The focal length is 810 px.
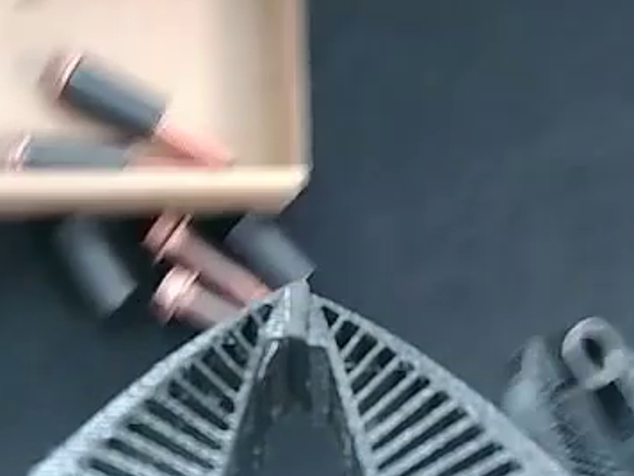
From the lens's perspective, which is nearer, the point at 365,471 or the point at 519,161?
the point at 365,471

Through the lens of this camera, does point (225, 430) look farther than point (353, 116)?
No

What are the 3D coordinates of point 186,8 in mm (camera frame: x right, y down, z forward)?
(-52, -91, 321)

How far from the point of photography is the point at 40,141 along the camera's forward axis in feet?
0.938

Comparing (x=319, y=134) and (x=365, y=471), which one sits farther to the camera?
(x=319, y=134)

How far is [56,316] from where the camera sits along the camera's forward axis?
0.952 ft

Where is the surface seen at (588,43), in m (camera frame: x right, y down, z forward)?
(0.132, -0.095, 0.383)

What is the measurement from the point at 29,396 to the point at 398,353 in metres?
0.205

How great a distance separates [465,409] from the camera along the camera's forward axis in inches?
3.86

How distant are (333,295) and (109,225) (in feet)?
0.290

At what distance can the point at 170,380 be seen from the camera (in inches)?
4.22

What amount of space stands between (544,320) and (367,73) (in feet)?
0.428

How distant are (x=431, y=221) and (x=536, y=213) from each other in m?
0.052

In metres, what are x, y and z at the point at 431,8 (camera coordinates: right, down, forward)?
(0.052, -0.105, 0.362)

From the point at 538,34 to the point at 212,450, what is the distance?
0.325 metres

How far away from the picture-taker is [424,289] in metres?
0.332

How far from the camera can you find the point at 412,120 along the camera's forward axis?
1.137 feet

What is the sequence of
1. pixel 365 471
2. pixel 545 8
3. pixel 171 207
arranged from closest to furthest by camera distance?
pixel 365 471 → pixel 171 207 → pixel 545 8

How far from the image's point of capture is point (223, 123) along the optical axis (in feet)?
1.035

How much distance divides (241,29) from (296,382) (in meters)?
0.232

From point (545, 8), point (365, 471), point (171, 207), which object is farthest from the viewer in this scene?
point (545, 8)

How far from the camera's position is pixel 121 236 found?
29.7 cm

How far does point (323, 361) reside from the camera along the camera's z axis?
0.385 ft
